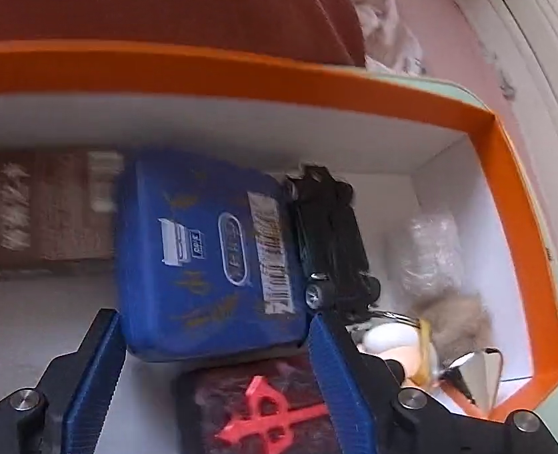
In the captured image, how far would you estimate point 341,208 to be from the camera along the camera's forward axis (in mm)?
158

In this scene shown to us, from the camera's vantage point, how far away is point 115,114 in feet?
0.369

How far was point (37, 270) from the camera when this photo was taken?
11.1 cm

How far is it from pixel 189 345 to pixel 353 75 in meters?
0.098

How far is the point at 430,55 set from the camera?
0.625 metres

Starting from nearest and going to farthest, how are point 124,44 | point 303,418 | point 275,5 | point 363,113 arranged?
point 124,44, point 303,418, point 363,113, point 275,5

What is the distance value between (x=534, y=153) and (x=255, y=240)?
818 mm

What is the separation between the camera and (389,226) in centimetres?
19.4

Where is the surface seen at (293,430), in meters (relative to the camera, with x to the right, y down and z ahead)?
(0.007, 0.065, 0.120)

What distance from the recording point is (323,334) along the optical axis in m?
0.102

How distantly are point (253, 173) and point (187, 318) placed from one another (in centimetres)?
5.9

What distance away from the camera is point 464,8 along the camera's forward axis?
31.94 inches

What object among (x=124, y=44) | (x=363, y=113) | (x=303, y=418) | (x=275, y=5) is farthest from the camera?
(x=275, y=5)

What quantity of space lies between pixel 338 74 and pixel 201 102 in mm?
45

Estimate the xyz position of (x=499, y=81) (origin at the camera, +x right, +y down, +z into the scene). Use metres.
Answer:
(0.496, -0.308, 0.766)

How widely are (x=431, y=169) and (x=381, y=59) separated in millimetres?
368

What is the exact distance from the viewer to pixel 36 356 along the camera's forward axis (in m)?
0.109

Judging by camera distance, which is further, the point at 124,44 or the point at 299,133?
the point at 299,133

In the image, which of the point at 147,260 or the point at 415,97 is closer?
the point at 147,260

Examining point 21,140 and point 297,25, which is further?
point 297,25

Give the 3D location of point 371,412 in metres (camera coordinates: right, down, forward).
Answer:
(0.019, 0.036, 0.074)

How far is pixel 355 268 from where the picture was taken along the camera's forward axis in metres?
0.150

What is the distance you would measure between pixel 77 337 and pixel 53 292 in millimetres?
17
